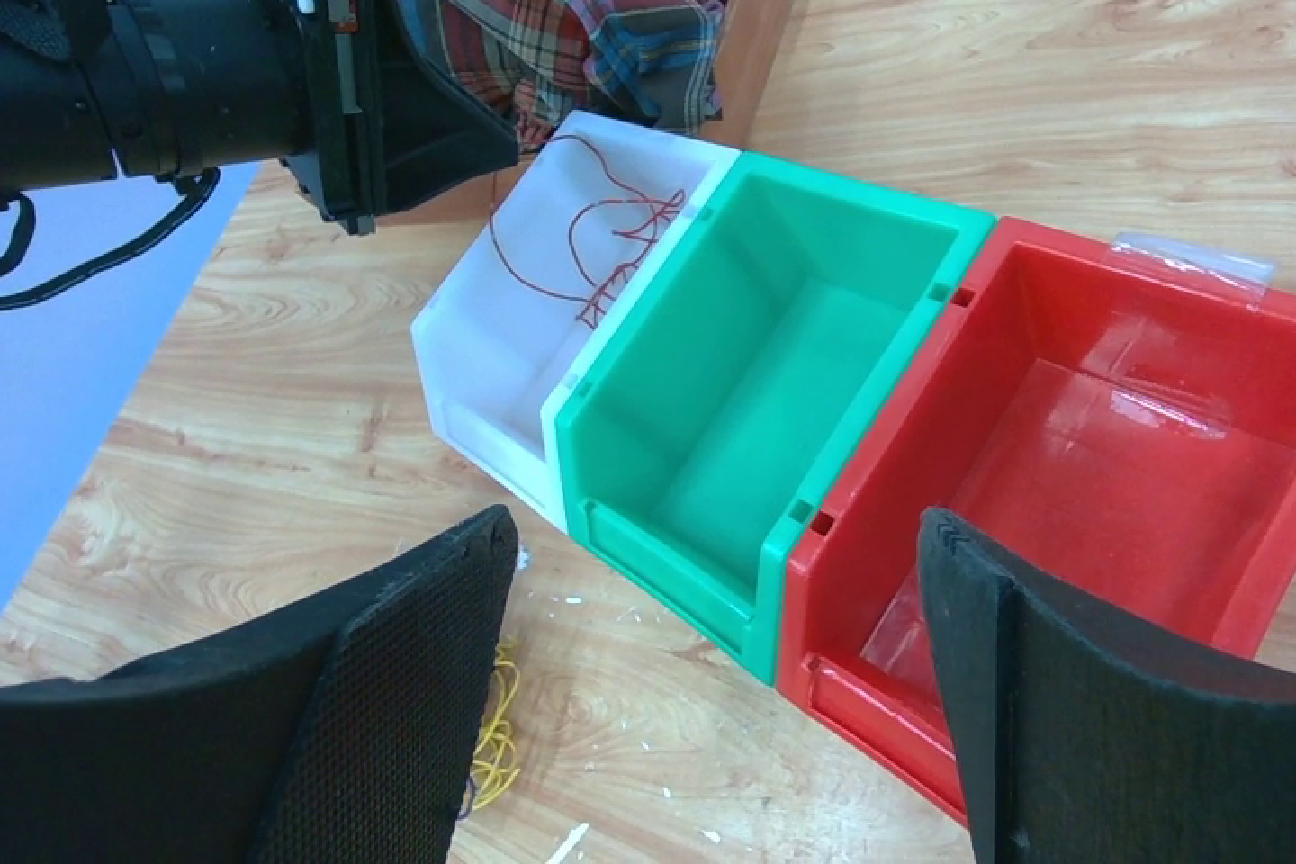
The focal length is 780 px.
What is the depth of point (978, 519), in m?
0.302
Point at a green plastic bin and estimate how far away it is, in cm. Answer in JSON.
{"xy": [731, 391], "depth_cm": 37.6}
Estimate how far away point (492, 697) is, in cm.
36.7
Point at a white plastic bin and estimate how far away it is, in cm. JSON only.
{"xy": [504, 342], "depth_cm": 41.4}
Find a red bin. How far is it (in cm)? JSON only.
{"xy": [1129, 413], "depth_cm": 29.6}
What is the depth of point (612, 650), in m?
0.351
